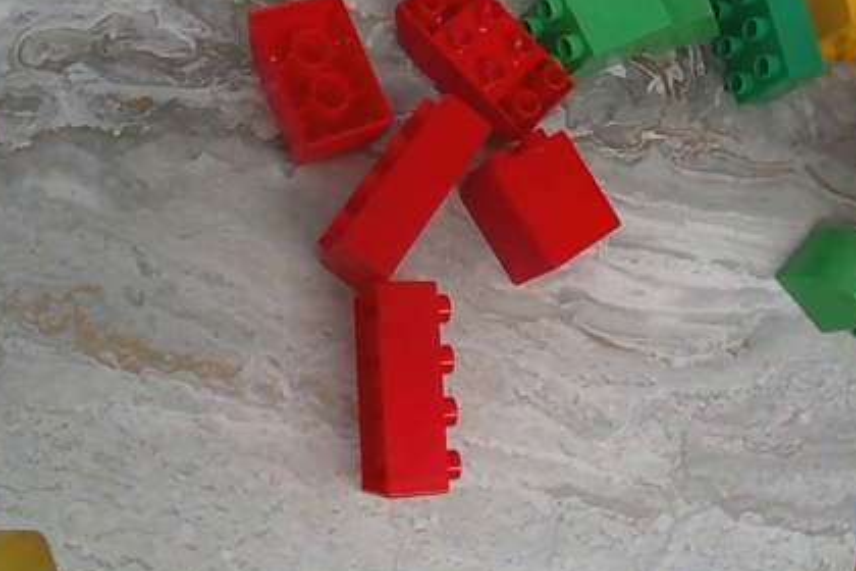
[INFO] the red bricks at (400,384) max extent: 0.064 m
